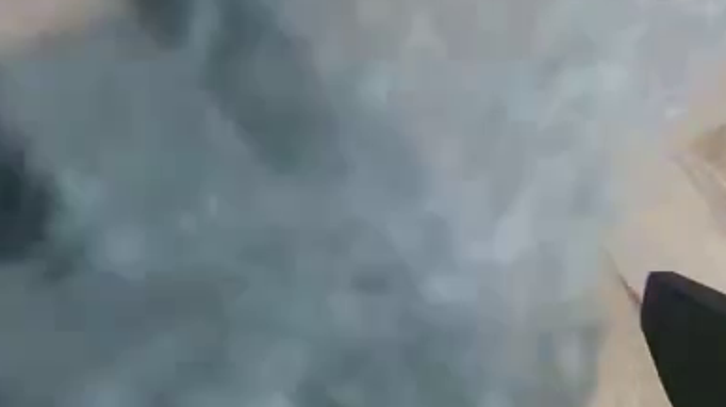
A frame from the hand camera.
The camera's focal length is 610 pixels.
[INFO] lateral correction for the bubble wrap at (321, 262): left
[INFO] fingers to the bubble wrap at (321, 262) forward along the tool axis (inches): 2.1
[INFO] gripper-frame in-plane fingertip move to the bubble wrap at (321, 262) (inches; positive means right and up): [-1.1, -0.8]
